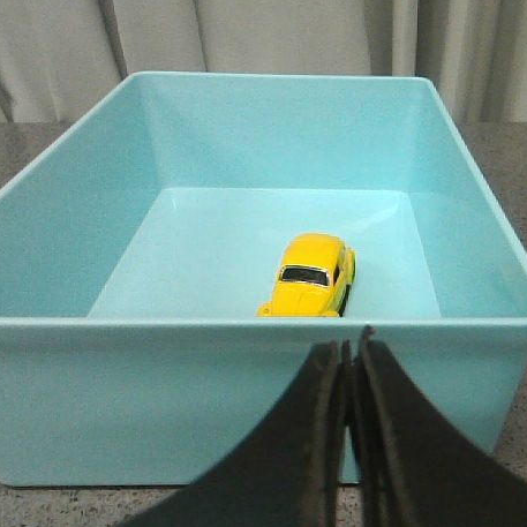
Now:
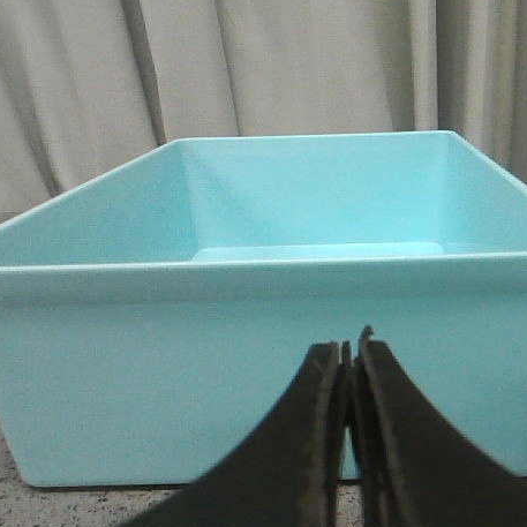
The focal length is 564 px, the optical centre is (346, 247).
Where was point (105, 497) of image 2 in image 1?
[76, 496]
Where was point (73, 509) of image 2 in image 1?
[46, 508]
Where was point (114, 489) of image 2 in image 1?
[85, 488]
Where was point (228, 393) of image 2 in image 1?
[192, 422]
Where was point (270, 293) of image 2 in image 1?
[231, 347]
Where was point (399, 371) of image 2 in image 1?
on the gripper
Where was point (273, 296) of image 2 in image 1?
[235, 350]
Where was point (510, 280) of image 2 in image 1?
[466, 343]
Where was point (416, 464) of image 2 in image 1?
on the gripper
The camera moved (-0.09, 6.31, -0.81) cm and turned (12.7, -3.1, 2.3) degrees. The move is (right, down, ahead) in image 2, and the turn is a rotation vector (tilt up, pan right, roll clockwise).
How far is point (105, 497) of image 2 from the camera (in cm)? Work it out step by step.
Same point in image 1: (76, 496)
Lens distortion: small
Without the rotation = (76, 496) rotated by (-12.7, 3.1, -2.3) degrees = (92, 667)
Parallax in y = 667 - 497 = 170 px
Pixels from centre = 667 - 247 = 420 px
Depth = (focal length × move down - pixels from centre × move ahead) / parallax = (564 × 6.31 - 420 × (-0.81)) / 170 = (3558.84 - (-340.2)) / 170 = 3899.04 / 170 = 22.9 cm
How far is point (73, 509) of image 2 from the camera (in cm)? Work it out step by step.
Same point in image 1: (46, 508)
Lens distortion: small
Without the rotation = (46, 508) rotated by (-12.7, 3.1, -2.3) degrees = (59, 683)
Parallax in y = 683 - 509 = 174 px
Pixels from centre = 683 - 247 = 436 px
Depth = (focal length × move down - pixels from centre × move ahead) / parallax = (564 × 6.31 - 436 × (-0.81)) / 174 = (3558.84 - (-353.16)) / 174 = 3912 / 174 = 22.5 cm
